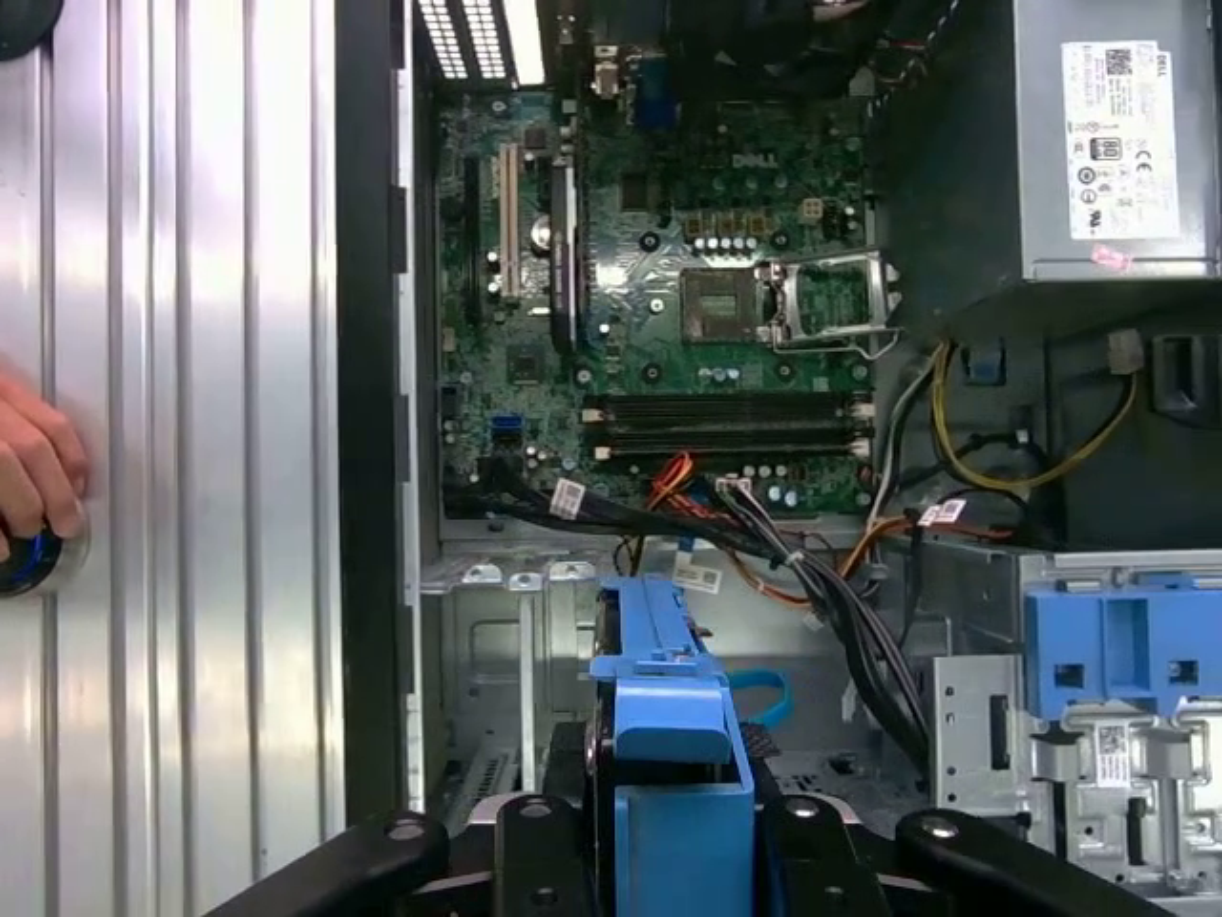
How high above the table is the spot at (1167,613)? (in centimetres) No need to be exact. Roughly 17 centimeters.
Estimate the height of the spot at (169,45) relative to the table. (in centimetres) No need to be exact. Roughly 0 centimeters.
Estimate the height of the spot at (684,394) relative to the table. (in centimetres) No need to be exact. Roughly 2 centimeters.
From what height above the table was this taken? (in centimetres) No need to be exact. Roughly 44 centimeters.
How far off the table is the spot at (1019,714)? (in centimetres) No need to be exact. Roughly 16 centimeters.
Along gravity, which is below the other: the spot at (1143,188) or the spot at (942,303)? The spot at (942,303).
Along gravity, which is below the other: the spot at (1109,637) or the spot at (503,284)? The spot at (503,284).
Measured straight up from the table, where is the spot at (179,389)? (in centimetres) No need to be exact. Roughly 0 centimeters.
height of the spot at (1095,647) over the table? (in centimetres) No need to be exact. Roughly 17 centimeters.
